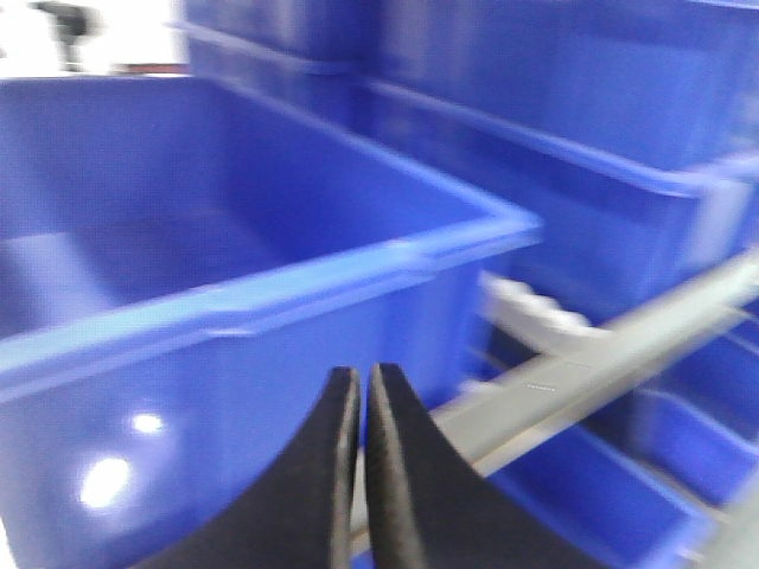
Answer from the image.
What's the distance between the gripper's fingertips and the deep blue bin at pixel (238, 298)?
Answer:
16.4 cm from the fingertips.
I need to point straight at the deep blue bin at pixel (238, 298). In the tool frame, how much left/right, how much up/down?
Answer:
It's 5.7 cm left and 4.5 cm down in the gripper's frame.
